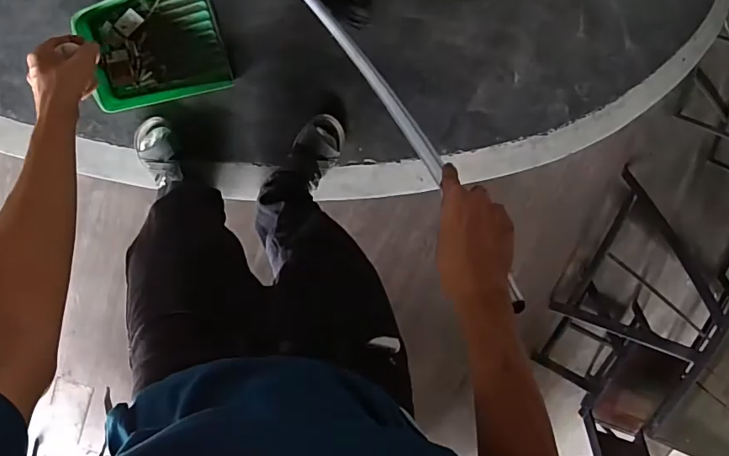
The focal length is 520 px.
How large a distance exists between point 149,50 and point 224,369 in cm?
89.8

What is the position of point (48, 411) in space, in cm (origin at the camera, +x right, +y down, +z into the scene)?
(-124.4, 74.3, 171.2)

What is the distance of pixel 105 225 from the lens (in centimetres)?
149.4

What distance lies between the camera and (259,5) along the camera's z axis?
3.737 feet

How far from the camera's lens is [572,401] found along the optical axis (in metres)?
2.60

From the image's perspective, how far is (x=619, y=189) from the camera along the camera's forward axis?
1904mm

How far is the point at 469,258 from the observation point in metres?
0.44

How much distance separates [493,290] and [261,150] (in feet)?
2.99

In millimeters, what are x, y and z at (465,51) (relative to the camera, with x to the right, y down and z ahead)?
(283, -450, 1282)

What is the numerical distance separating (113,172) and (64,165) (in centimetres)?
85.4

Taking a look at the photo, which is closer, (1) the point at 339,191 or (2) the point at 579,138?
(1) the point at 339,191

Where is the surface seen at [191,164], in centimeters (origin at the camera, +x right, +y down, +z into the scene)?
(-40.7, -15.7, 119.1)

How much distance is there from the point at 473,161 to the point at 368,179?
0.30 meters

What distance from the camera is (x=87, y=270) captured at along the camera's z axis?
1.55 metres

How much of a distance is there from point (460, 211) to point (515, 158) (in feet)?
3.46

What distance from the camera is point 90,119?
1103mm

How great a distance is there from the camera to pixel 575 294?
6.616 ft

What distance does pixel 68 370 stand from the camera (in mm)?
1667

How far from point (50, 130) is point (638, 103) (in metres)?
1.75
